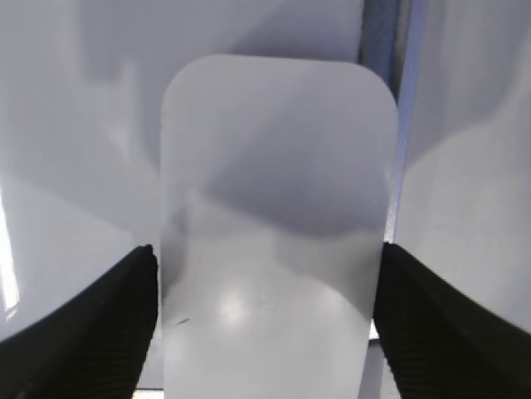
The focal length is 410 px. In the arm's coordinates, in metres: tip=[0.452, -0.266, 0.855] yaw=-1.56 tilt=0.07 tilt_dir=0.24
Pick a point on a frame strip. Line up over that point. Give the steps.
Frame strip: pixel (386, 51)
Spot straight below the gripper: (263, 269)
Gap right in the picture ≈ 0.038 m
Gap up in the picture ≈ 0.061 m
Picture right, in the arm's axes = (cos(yaw), sin(yaw)) = (cos(-1.56), sin(-1.56)) = (0.011, -1.000)
Picture up, in the arm's axes = (-sin(yaw), cos(yaw)) = (1.000, 0.011)
Move = gap right × picture right + gap up × picture up = 0.038 × (0.011, -1.000) + 0.061 × (1.000, 0.011) = (0.061, -0.037) m
Goal = tip + move = (0.452, -0.266) + (0.061, -0.037) = (0.513, -0.303) m
Distance to move = √(0.061² + (-0.037)²) = 0.071 m
Lined up already (within 0.02 m)? 0.071 ≥ 0.02, so no
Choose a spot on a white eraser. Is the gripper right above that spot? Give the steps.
White eraser: pixel (274, 207)
Spot straight below the gripper: (263, 269)
Gap right in the picture ≈ 0.002 m
Gap up in the picture ≈ 0.024 m
Picture right, in the arm's axes = (cos(yaw), sin(yaw)) = (cos(-1.56), sin(-1.56)) = (0.011, -1.000)
Picture up, in the arm's axes = (-sin(yaw), cos(yaw)) = (1.000, 0.011)
Move = gap right × picture right + gap up × picture up = 0.002 × (0.011, -1.000) + 0.024 × (1.000, 0.011) = (0.024, -0.002) m
Goal = tip + move = (0.452, -0.266) + (0.024, -0.002) = (0.476, -0.268) m
Distance to move = √(0.024² + (-0.002)²) = 0.024 m
Lined up (within 0.02 m)? 0.024 ≥ 0.02, so no
